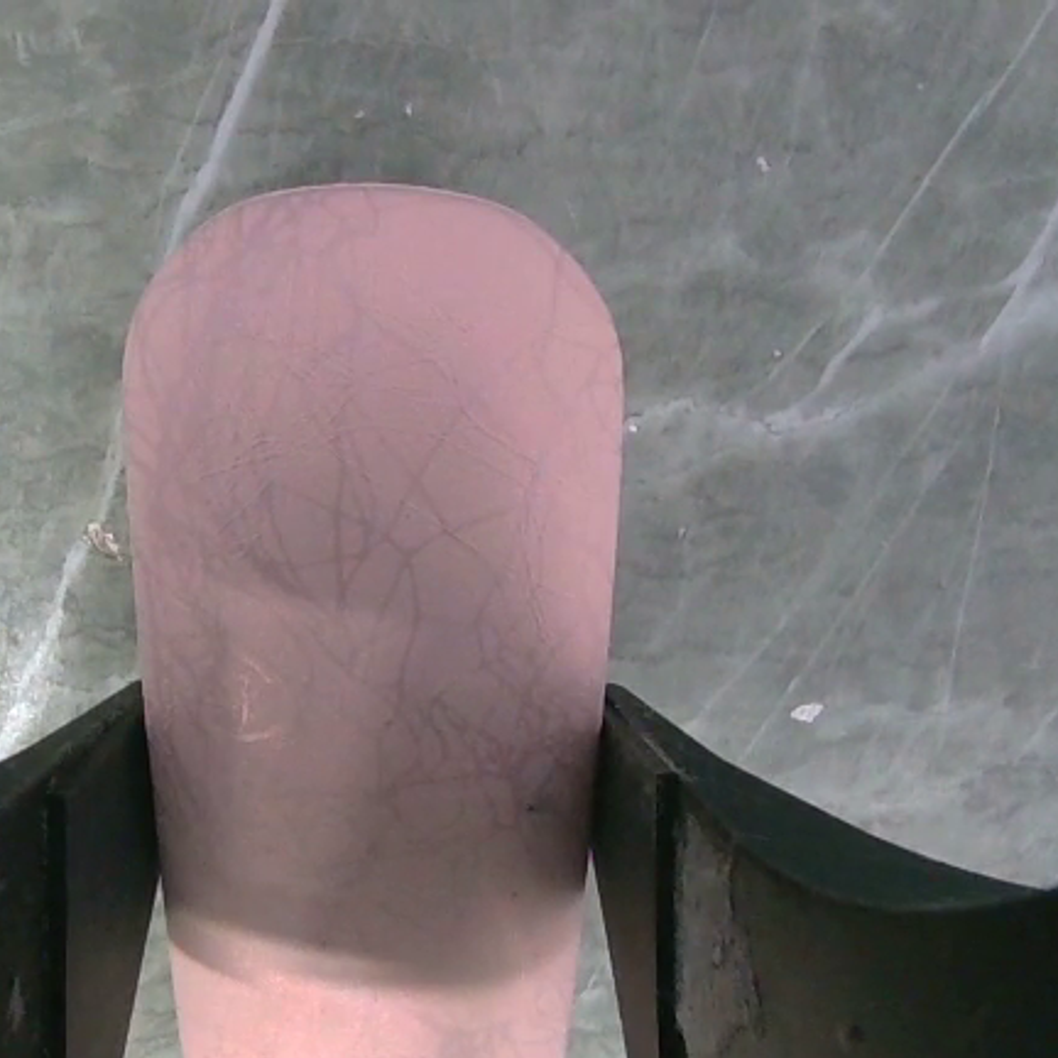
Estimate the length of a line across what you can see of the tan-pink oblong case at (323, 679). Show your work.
True span ≈ 5.8 cm
Endpoints: (145, 679), (603, 679)
Span in pixels = 603 − 145 = 458 px
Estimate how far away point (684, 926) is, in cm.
9.3
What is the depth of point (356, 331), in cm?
10.2
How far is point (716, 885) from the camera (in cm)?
8.4
